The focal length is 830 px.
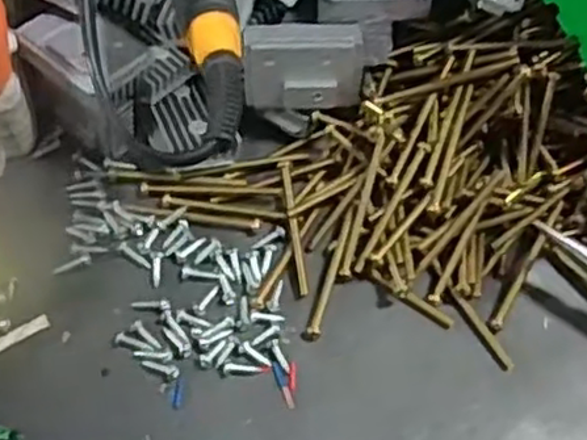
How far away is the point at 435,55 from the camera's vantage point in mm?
346

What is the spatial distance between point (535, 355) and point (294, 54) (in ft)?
0.484

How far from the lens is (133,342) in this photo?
312 millimetres

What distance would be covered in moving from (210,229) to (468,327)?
108 mm

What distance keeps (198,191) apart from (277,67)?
0.191 ft

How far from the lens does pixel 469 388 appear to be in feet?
1.013

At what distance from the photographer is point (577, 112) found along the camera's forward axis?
34.4cm

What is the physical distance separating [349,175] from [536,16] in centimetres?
9.7

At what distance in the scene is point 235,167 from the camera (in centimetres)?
34.8

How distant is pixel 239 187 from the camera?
1.130 ft

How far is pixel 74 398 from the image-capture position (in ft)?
0.995

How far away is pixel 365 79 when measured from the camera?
0.346m

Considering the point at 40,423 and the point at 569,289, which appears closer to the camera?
the point at 40,423

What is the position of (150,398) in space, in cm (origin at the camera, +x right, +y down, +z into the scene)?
(-5.3, 6.6, 30.2)

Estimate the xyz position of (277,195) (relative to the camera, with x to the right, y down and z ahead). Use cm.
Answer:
(-0.7, -0.9, 34.3)

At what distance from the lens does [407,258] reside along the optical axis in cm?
32.4

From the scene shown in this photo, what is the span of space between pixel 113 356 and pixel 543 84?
0.196 meters

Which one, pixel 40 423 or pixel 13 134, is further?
pixel 13 134

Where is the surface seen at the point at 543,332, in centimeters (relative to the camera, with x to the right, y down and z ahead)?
(9.6, 4.4, 32.1)

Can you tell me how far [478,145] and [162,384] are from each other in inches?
6.29
